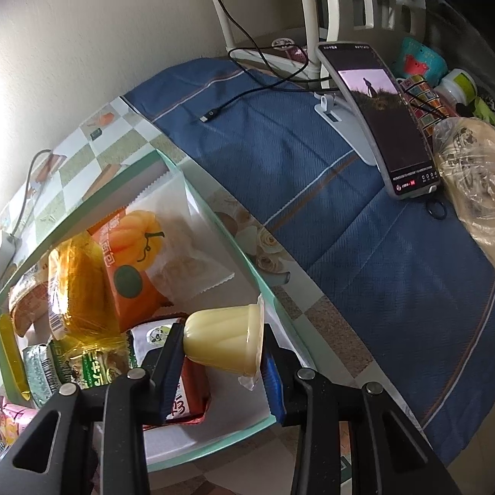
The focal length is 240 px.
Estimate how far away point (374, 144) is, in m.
0.143
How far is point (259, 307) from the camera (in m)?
0.105
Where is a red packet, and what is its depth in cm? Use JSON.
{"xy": [186, 399], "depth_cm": 12.4}
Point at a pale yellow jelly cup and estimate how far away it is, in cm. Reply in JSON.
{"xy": [224, 338], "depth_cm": 9.9}
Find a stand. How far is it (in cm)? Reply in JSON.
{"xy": [347, 132], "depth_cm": 18.9}
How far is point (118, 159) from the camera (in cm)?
24.9
